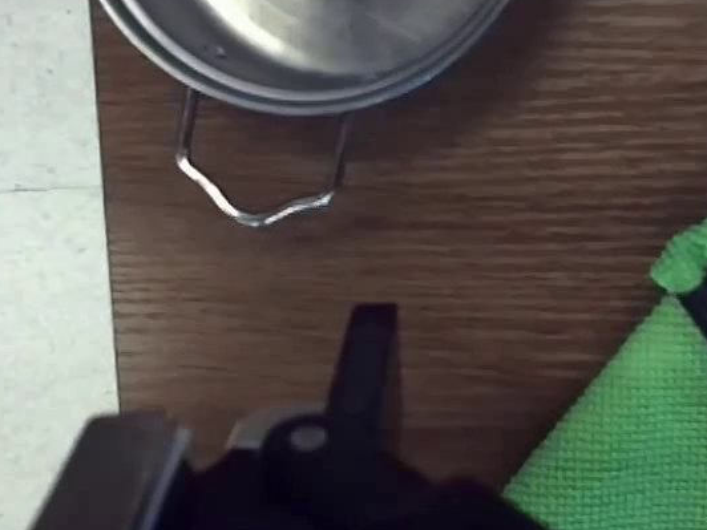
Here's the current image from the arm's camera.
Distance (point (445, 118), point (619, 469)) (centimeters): 8.5
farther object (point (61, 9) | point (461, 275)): point (61, 9)
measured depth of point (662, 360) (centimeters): 19.2
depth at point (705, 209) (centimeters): 19.9
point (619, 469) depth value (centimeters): 19.6
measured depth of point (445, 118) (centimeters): 21.7
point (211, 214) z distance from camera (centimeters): 24.2
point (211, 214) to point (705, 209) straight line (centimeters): 11.6
